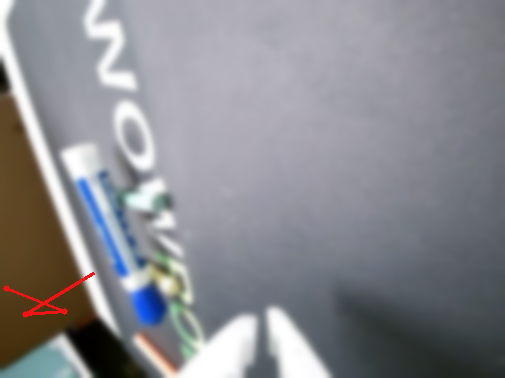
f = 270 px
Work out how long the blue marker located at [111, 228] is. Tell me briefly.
About 117 millimeters, I think.
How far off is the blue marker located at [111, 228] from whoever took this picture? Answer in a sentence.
I'd estimate 161 millimeters.
